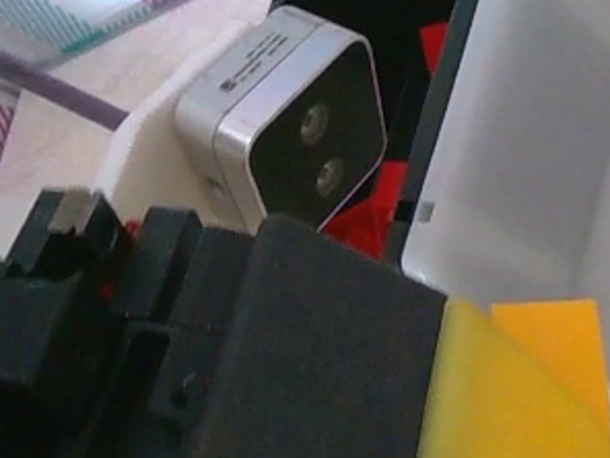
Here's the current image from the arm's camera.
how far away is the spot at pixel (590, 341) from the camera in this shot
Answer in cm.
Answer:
The distance from the camera to the spot at pixel (590, 341) is 13.6 centimeters.
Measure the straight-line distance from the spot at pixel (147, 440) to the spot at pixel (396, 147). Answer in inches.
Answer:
As the crow flies, the spot at pixel (147, 440) to the spot at pixel (396, 147) is 10.5 inches.
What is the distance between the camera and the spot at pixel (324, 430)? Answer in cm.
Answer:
The z-distance from the camera to the spot at pixel (324, 430) is 11.1 centimeters.
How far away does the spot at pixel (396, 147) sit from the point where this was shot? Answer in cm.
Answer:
From the viewpoint of this photo, the spot at pixel (396, 147) is 37.3 centimeters away.
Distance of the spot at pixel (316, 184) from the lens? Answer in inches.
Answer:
Along the camera's viewing axis, the spot at pixel (316, 184) is 7.5 inches out.
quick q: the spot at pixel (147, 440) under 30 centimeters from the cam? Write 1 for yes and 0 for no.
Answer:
1
